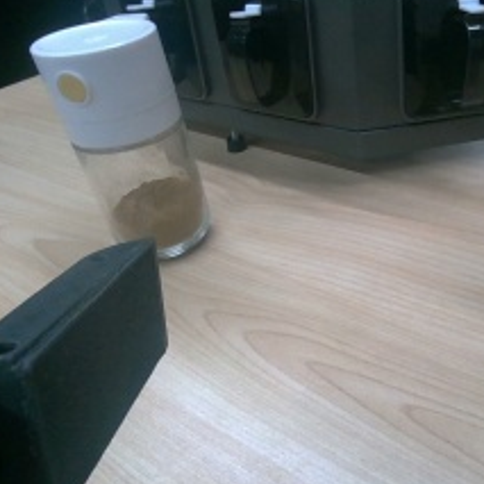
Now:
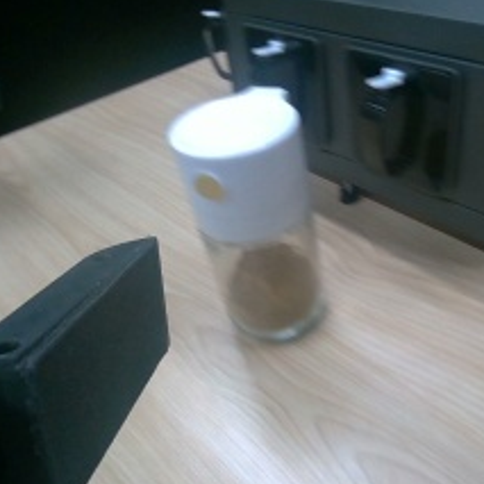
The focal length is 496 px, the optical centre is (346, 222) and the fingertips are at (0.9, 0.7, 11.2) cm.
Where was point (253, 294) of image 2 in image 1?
[137, 214]
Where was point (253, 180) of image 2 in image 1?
[116, 78]
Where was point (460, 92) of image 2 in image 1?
[309, 14]
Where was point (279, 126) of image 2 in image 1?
[138, 33]
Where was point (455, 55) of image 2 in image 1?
out of view
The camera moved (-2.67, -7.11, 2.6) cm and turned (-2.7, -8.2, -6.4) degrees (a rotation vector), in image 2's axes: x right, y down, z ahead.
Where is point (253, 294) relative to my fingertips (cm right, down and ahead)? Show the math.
Match in image 1: (137, 214)
Lens distortion: small
With the camera's turn undone = (137, 214) rotated by (2.7, 8.2, 6.4) degrees = (219, 173)
Disparity in y = 173 − 294 = -121 px
Pixels from centre = 173 − 222 = -49 px
Depth = (focal length × move down − pixels from centre × move ahead) ÷ disparity = (496 × (-7.11) − (-49) × 2.6) ÷ (-121) = (-3526.56 − (-127.4)) ÷ (-121) = -3399.16 ÷ (-121) = 28.1 cm
Right of the camera = (x − centre x) × depth ÷ focal length = (253 − 346) × 28.1 ÷ 496 = -5.3 cm
Down from the camera = (y − centre y) × depth ÷ focal length = (294 − 222) × 28.1 ÷ 496 = 4.1 cm
Offset = (right, down, depth) − fingertips = (-5.3, 4.1, 28.1) − (0.9, 0.7, 11.2) = (-6.2, 3.4, 16.9) cm
Would the fingertips close on that exact spot? no
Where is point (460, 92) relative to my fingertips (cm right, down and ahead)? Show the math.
Match in image 1: (309, 14)
Lens distortion: small
With the camera's turn undone = (309, 14) rotated by (2.7, 8.2, 6.4) degrees = (405, -14)
Disparity in y = -14 − 92 = -106 px
Pixels from centre = -14 − 222 = -236 px
Depth = (focal length × move down − pixels from centre × move ahead) ÷ disparity = (496 × (-7.11) − (-236) × 2.6) ÷ (-106) = (-3526.56 − (-613.6)) ÷ (-106) = -2912.96 ÷ (-106) = 27.5 cm
Right of the camera = (x − centre x) × depth ÷ focal length = (460 − 346) × 27.5 ÷ 496 = 6.3 cm
Down from the camera = (y − centre y) × depth ÷ focal length = (92 − 222) × 27.5 ÷ 496 = -7.2 cm
Offset = (right, down, depth) − fingertips = (6.3, -7.2, 27.5) − (0.9, 0.7, 11.2) = (5.4, -7.9, 16.3) cm
Would the fingertips close on that exact spot? no
